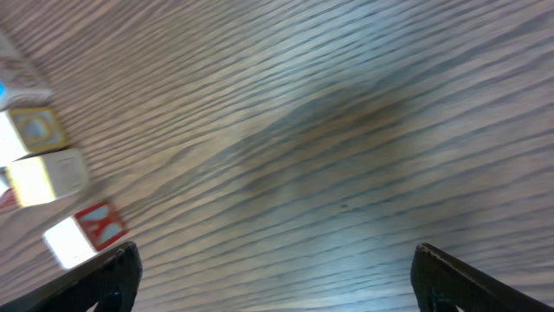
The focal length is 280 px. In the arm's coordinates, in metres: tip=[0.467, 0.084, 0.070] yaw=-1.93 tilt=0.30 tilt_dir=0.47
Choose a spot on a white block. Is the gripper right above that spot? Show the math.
White block: pixel (48, 177)
Going straight down, the gripper lands at: (303, 186)
Offset right in the image ≈ -0.158 m
Offset up in the image ≈ 0.000 m
Image right, in the arm's axes = (cos(yaw), sin(yaw)) = (cos(-1.93), sin(-1.93)) = (-0.352, -0.936)
Image up, in the arm's axes = (-sin(yaw), cos(yaw)) = (0.936, -0.352)
Move = offset right · image right + offset up · image up = -0.158 · (-0.352, -0.936) + 0.000 · (0.936, -0.352) = (0.056, 0.148) m
Target = tip + move = (0.467, 0.084) + (0.056, 0.148) = (0.523, 0.232) m
Distance to move = √(0.056² + 0.148²) = 0.158 m
Lined up (within 0.02 m)? 0.158 ≥ 0.02, so no
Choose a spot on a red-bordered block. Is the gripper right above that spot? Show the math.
Red-bordered block: pixel (99, 220)
Going straight down, the gripper lands at: (303, 186)
Offset right in the image ≈ -0.138 m
Offset up in the image ≈ -0.033 m
Image right, in the arm's axes = (cos(yaw), sin(yaw)) = (cos(-1.93), sin(-1.93)) = (-0.352, -0.936)
Image up, in the arm's axes = (-sin(yaw), cos(yaw)) = (0.936, -0.352)
Move = offset right · image right + offset up · image up = -0.138 · (-0.352, -0.936) + (-0.033) · (0.936, -0.352) = (0.018, 0.141) m
Target = tip + move = (0.467, 0.084) + (0.018, 0.141) = (0.485, 0.225) m
Distance to move = √(0.018² + 0.141²) = 0.142 m
Lined up (within 0.02 m)? 0.142 ≥ 0.02, so no
